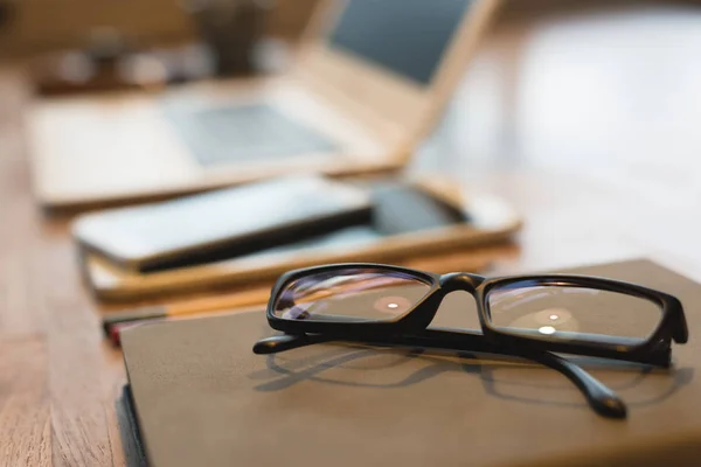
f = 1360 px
Give the true size of the eyeglass frame located at column 488, row 336 along its longest axis.
A) 26.7 cm B) 13.5 cm
B) 13.5 cm

Compute the real length of the eyeglasses located at column 499, row 316.
A) 7.6 cm B) 13.5 cm
B) 13.5 cm

what is distance of the eyeglass lens located at column 571, row 314 to the camera
A) 26.1 cm B) 75.7 cm C) 44.5 cm
C) 44.5 cm

How wide do my fingers need to spread to hold the pencil located at column 261, row 297?
0.6 cm

Camera-to-pencil located at column 261, row 297 range?
A) 55.0 cm B) 79.2 cm
A) 55.0 cm

How long is the eyeglass lens located at column 571, row 314 in actual size?
A) 5.6 cm B) 3.5 cm
A) 5.6 cm

